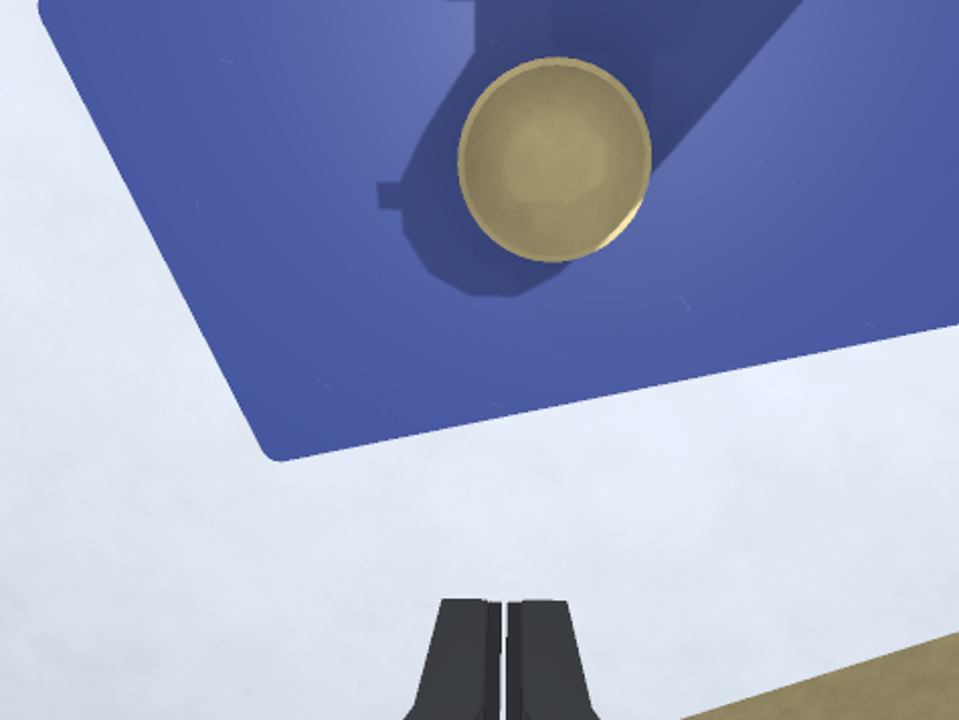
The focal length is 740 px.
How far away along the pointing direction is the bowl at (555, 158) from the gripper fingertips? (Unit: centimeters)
29.9 centimeters ahead.
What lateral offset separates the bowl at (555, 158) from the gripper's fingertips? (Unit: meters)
It's 0.021 meters to the right.
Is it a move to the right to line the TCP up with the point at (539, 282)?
Yes.
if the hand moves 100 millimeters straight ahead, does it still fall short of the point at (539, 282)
Yes.
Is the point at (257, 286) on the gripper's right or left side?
Going by the photo, left.
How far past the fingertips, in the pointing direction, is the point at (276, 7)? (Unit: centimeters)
31.0 centimeters more.
